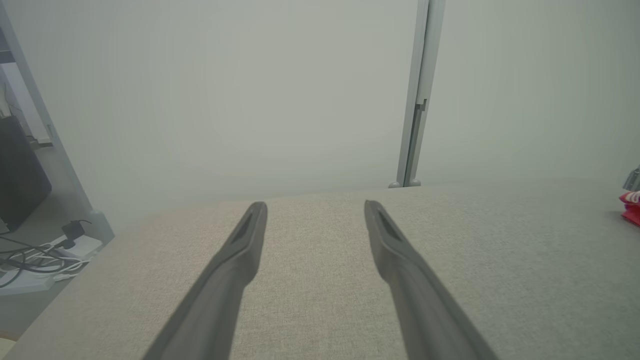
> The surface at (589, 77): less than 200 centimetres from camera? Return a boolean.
True
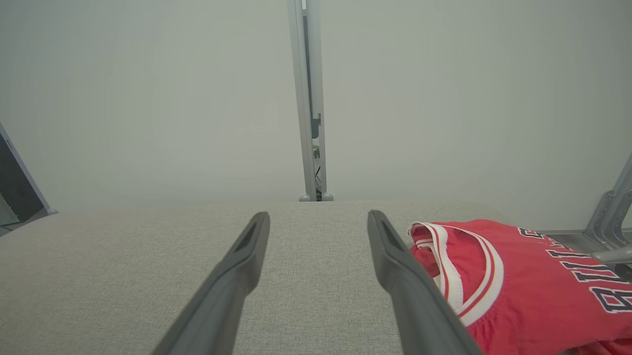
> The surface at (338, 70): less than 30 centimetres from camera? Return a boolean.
False
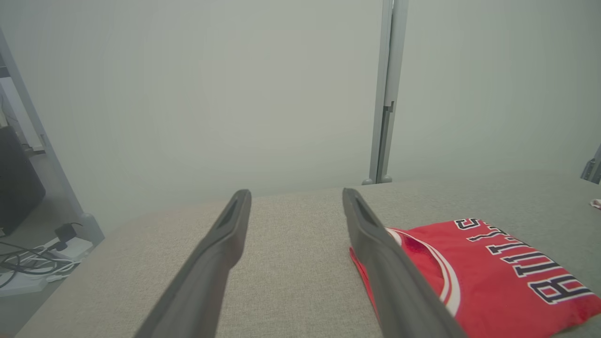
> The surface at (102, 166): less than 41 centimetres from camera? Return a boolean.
False
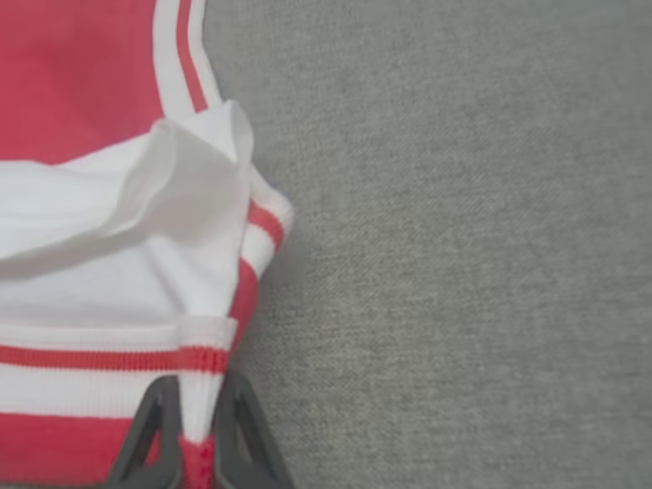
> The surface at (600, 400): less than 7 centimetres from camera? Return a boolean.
False
